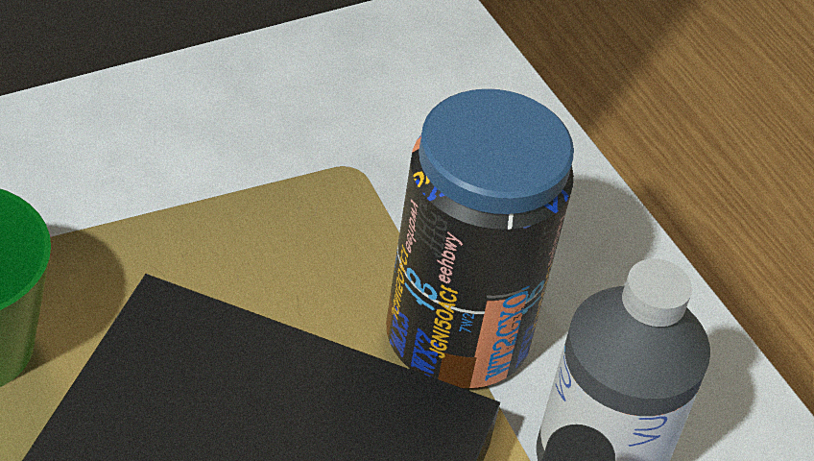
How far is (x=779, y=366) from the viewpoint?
1.794 metres

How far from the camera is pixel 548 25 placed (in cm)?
215.3

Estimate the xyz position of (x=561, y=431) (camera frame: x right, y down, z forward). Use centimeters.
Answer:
(6.7, 8.7, 68.0)

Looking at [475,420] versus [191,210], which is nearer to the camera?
[475,420]

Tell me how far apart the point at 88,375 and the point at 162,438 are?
53mm

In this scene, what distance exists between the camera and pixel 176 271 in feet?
2.888

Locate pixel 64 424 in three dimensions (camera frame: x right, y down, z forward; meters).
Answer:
(-0.164, 0.093, 0.757)

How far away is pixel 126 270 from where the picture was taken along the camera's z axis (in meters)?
0.877

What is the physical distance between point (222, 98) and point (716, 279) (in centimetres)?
102.7

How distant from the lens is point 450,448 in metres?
0.771

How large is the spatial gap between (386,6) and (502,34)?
8.0 centimetres

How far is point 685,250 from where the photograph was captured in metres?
1.900

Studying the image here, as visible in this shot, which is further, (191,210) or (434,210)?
(191,210)

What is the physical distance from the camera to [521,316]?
80.8cm

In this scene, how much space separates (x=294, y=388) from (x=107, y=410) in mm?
92

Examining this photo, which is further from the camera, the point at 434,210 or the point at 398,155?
the point at 398,155

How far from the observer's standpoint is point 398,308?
0.827 m
